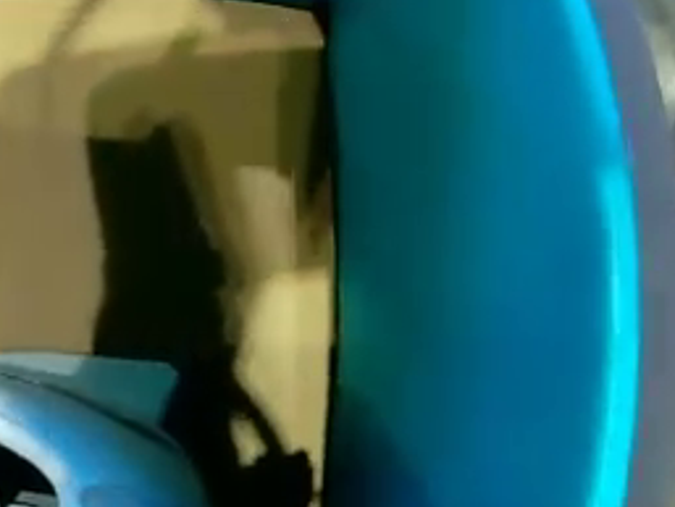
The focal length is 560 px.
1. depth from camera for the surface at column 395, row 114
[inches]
6.6in
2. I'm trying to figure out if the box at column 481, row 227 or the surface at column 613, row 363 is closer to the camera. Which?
the surface at column 613, row 363
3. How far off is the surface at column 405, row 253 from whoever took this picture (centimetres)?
15.9cm
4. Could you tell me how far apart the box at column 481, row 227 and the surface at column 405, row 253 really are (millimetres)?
38mm
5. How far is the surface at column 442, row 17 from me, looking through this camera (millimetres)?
137mm
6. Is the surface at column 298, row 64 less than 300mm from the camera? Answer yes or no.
yes
